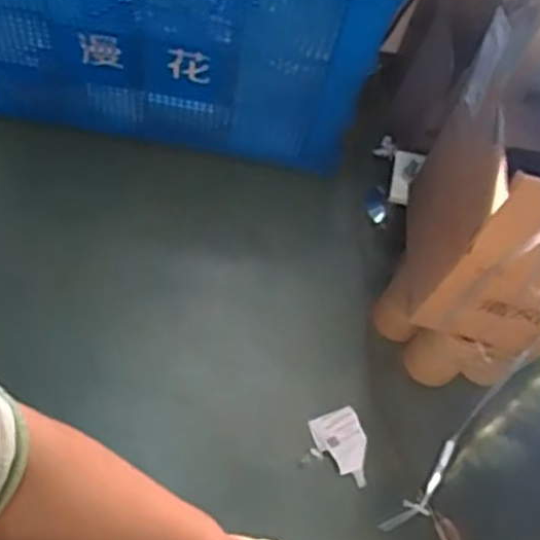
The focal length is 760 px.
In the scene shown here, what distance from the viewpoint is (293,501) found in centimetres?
127.9

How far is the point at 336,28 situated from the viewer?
119.7cm

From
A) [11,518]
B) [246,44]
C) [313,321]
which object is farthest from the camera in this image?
[313,321]

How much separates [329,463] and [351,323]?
0.247m

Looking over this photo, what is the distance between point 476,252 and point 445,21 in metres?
0.558

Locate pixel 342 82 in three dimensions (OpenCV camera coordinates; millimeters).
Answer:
(116, -314, 1304)

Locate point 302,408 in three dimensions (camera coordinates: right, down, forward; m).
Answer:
(0.053, 0.240, 1.334)

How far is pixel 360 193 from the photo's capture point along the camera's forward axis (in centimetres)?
151.5

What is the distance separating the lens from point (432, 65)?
4.631 ft

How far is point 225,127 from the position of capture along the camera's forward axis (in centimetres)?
142.0

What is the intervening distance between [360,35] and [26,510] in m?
0.998

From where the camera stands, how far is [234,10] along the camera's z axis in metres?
1.169

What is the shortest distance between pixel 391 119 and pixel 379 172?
10.2 cm

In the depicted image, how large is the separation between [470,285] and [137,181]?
2.283 ft

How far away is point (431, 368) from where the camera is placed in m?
1.262

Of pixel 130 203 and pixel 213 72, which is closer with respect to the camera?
pixel 213 72

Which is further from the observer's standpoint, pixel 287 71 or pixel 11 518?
pixel 287 71

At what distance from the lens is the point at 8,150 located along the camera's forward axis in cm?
145.3

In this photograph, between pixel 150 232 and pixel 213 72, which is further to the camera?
pixel 150 232

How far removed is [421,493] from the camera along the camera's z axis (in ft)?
4.207

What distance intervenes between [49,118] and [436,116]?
0.723 m

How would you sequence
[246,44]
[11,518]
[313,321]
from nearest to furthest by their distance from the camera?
[11,518]
[246,44]
[313,321]

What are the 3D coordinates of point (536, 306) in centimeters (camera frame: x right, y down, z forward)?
(34.3, 4.7, 105.2)
